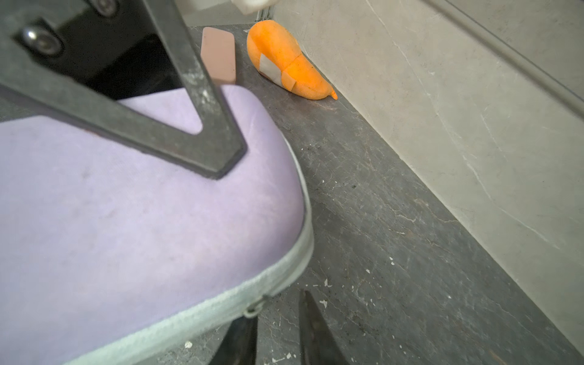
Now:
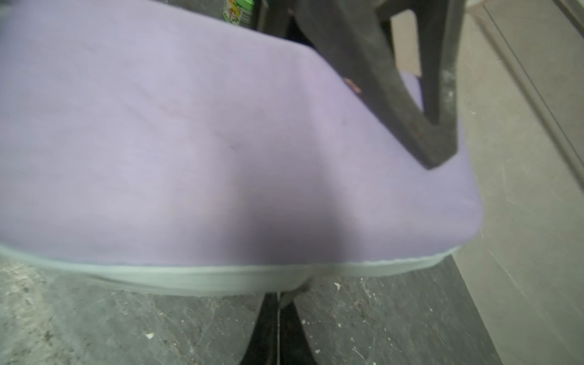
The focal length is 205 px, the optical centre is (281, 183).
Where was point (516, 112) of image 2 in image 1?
[474, 56]
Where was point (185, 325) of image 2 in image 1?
out of view
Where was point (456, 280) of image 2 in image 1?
[475, 253]
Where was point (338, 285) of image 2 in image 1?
[324, 302]
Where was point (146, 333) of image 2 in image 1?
out of view
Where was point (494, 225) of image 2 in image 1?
[497, 181]
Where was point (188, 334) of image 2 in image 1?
out of view
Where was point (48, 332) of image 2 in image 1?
out of view
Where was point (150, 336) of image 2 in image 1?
out of view
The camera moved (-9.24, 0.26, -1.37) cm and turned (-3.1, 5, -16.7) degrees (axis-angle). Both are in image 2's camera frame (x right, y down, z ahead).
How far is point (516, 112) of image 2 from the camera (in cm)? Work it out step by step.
Match in image 1: (474, 56)
Lens distortion: small, but non-square pixels can throw off triangulation
Estimated depth ≈ 36.9 cm
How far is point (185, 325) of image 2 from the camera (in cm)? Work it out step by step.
Match in image 1: out of view, so can't triangulate
Estimated depth ≈ 19.9 cm
